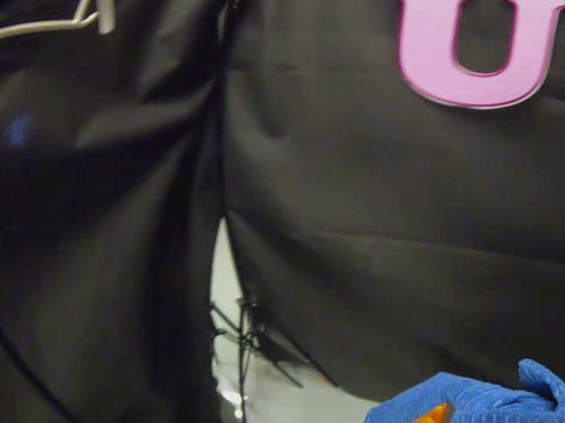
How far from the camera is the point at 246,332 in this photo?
3.523 ft

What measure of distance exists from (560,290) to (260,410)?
1.055 m

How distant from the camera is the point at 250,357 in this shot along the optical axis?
4.017 ft

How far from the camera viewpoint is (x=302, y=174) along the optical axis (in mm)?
734

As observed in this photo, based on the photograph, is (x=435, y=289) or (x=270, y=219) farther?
(x=270, y=219)

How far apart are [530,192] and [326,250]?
0.436 metres

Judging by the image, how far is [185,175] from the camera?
0.706 metres

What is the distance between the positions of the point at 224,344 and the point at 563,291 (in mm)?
994

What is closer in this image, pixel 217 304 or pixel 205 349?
pixel 205 349

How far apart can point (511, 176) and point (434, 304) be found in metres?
0.366

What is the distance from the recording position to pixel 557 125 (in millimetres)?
458

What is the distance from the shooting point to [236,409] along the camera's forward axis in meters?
1.121

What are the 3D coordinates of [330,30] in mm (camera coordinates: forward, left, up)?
(609, -45, 368)

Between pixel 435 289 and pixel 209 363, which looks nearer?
pixel 435 289

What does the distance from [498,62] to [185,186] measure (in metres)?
0.602

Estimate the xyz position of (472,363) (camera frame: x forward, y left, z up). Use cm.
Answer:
(77.0, -45.0, -44.3)

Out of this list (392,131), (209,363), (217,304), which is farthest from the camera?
(217,304)

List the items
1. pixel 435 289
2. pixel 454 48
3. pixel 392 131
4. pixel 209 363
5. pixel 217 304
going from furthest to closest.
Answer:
pixel 217 304
pixel 209 363
pixel 435 289
pixel 392 131
pixel 454 48

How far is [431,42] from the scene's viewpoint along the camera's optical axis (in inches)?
20.65

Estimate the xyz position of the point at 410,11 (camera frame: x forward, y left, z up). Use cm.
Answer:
(52.3, -16.4, 38.8)

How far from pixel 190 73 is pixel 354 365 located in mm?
928

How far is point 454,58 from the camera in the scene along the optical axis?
1.690 feet

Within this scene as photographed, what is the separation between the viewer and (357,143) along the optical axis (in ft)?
2.155
